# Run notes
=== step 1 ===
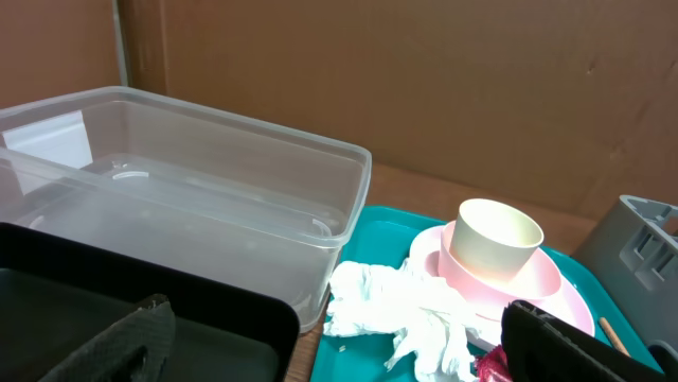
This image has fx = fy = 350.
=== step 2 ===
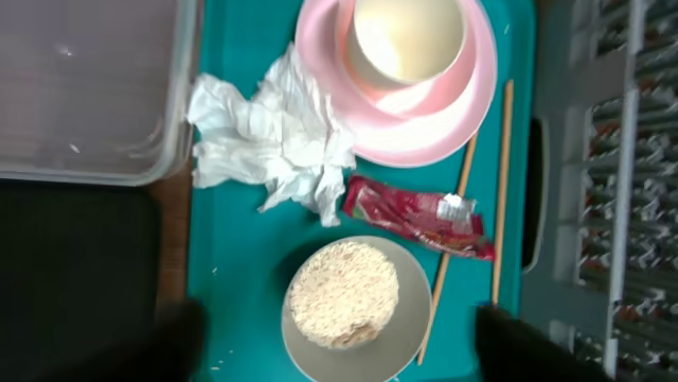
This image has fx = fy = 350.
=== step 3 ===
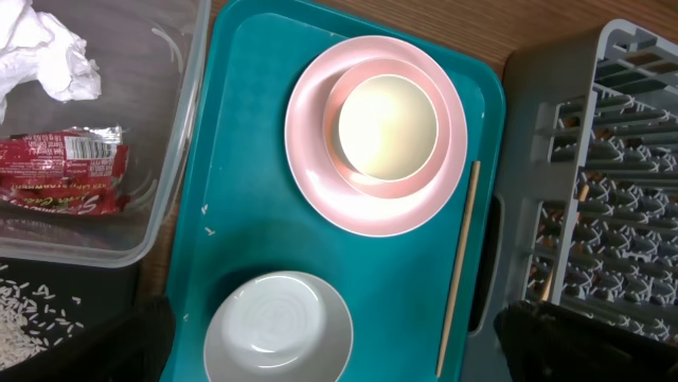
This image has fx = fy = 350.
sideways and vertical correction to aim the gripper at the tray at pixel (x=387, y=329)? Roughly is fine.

5 cm right, 21 cm down

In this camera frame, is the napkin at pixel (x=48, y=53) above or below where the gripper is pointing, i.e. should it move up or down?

up

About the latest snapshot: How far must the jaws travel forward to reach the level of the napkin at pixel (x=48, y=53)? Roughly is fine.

18 cm

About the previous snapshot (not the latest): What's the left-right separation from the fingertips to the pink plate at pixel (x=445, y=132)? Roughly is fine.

10 cm right

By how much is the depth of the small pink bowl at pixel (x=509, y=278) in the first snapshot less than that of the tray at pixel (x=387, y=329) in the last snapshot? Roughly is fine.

5 cm

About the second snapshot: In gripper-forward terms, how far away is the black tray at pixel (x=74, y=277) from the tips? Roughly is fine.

13 cm

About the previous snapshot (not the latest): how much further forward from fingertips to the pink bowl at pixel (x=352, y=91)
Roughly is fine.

20 cm

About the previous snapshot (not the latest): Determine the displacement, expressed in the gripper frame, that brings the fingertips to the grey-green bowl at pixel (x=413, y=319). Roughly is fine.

6 cm right, 16 cm down, 15 cm forward

